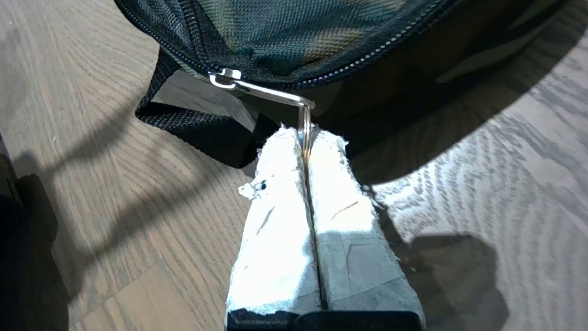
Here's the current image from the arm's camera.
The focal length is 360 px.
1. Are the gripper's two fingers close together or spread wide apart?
They are close together, with only a narrow gap between them.
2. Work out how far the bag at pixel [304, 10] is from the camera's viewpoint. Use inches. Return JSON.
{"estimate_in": 4.8}
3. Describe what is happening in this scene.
A gripper with two white, worn-looking fingers is at the metal zipper pull of a dark bag. The bag rests on a wood-grain surface, with a black strap beside the zipper. Strong light casts dark shadows across the surface.
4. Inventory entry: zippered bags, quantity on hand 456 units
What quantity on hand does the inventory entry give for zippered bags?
The entry gives 456 units on hand.
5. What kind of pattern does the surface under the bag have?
It has a wood-grain pattern.
